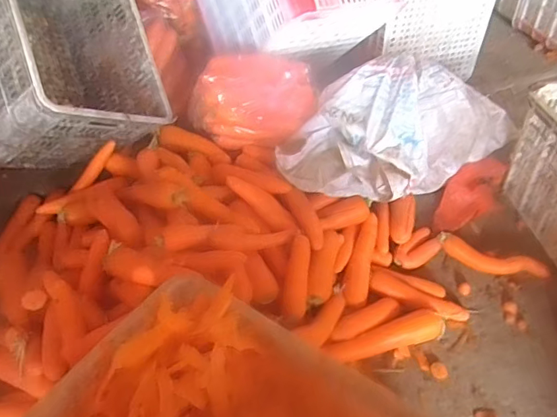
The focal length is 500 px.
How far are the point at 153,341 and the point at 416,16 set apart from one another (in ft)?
4.308

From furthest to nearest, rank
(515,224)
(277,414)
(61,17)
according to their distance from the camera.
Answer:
(61,17) > (515,224) > (277,414)

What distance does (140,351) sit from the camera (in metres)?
0.668

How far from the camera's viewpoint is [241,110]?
4.058ft

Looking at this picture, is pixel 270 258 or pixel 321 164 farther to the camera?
pixel 321 164

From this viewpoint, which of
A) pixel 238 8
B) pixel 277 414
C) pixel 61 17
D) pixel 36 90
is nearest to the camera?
pixel 277 414

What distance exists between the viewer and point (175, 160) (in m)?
1.300

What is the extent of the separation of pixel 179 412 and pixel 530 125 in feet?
3.544

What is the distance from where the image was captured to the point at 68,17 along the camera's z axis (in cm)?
159.1

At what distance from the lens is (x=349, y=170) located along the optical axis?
1108mm

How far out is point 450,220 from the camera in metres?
1.293

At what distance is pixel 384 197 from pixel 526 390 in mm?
466

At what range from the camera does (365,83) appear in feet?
3.883

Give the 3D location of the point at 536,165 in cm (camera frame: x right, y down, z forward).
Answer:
(63.4, -10.5, 122.3)

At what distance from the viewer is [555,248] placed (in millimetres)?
1212

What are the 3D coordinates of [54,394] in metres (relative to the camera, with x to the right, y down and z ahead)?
(-0.297, 0.246, 0.659)

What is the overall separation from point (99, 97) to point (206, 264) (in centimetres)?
76.3

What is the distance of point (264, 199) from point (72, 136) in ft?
1.582

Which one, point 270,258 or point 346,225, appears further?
point 346,225

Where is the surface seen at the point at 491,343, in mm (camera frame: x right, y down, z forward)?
(443, 281, 1034)

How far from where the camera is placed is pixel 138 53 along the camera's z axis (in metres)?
1.367

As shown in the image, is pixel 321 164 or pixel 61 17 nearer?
pixel 321 164

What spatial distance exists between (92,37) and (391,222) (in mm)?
1042
